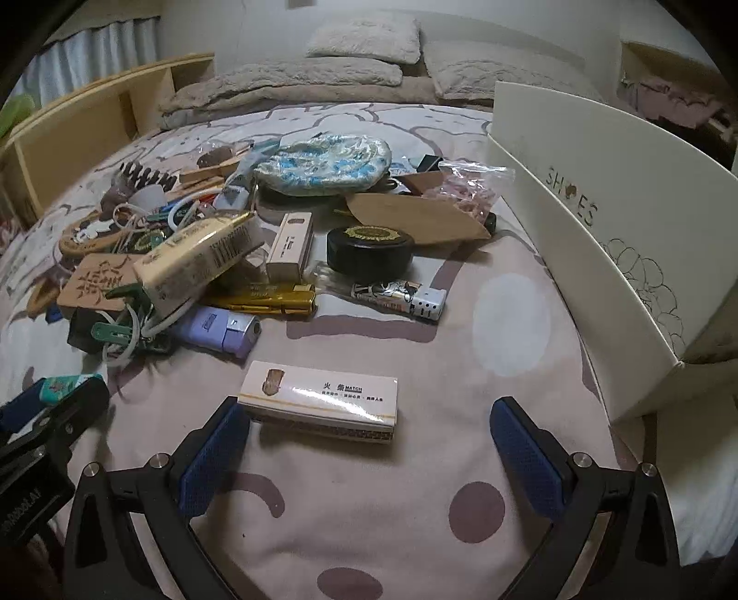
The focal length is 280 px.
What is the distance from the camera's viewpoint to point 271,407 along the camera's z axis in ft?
0.289

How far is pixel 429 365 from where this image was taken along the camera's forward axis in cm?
12.1

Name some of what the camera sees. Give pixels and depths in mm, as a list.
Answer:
- white matchbox (323, 403): 90 mm
- white shoe box (600, 240): 109 mm

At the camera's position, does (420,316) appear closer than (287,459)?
No

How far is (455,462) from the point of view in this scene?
9.2cm

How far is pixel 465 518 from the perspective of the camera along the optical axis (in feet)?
0.257

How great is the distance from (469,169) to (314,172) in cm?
11.6

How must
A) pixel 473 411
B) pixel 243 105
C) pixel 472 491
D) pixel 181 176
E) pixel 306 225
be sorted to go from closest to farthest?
pixel 472 491, pixel 473 411, pixel 306 225, pixel 181 176, pixel 243 105

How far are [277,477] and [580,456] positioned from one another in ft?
0.336

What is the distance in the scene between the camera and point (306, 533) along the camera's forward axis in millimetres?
76

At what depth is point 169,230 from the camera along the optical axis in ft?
0.640

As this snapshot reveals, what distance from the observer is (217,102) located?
603 millimetres

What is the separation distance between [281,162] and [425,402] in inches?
8.20

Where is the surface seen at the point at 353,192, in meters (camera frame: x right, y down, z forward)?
(-0.012, -0.087, 0.184)

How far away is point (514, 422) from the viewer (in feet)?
0.280

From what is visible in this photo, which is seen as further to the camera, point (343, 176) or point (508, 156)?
point (508, 156)

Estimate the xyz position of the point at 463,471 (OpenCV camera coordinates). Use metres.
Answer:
(0.034, 0.056, 0.090)

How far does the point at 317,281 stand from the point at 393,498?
116mm
